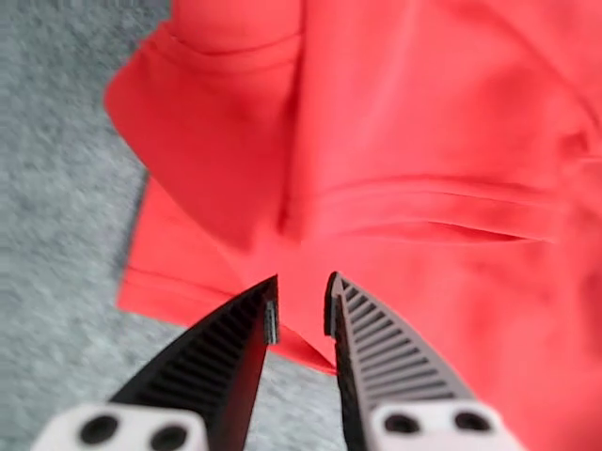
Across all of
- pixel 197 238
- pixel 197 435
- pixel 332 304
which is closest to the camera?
pixel 197 435

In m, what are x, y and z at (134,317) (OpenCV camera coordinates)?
(-0.064, 0.039, 0.174)

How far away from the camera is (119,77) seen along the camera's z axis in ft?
0.49

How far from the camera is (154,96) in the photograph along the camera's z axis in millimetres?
153

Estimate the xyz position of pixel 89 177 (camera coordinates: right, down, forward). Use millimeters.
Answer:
(-76, -16, 159)

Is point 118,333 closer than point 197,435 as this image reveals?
No

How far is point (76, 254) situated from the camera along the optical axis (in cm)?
16.4

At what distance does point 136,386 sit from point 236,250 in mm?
82

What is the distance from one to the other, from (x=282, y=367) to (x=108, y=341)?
7.2 centimetres

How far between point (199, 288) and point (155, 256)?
0.070 ft

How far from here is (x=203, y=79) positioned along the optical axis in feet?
0.50

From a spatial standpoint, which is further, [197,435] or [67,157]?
[67,157]

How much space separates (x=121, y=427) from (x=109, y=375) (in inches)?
4.88

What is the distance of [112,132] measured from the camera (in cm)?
15.6

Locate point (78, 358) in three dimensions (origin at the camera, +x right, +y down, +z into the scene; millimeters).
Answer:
(-89, 56, 177)

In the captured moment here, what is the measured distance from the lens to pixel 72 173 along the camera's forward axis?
15.8 centimetres

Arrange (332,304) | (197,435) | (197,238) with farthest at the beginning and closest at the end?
1. (197,238)
2. (332,304)
3. (197,435)

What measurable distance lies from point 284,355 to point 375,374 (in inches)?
3.80

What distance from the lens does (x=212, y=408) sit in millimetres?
84

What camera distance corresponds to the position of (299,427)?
0.19 metres

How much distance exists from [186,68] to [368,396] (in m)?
0.12

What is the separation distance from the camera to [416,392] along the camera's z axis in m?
0.08
